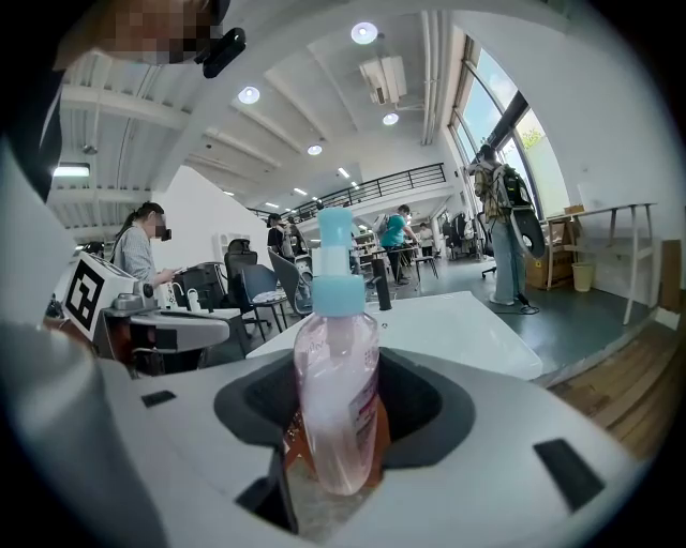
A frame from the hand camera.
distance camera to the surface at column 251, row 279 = 1.546 m.
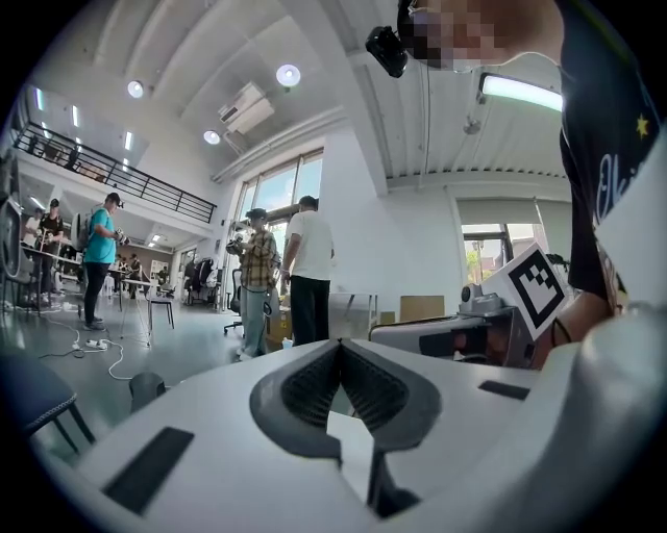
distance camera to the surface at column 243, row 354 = 1.298 m.
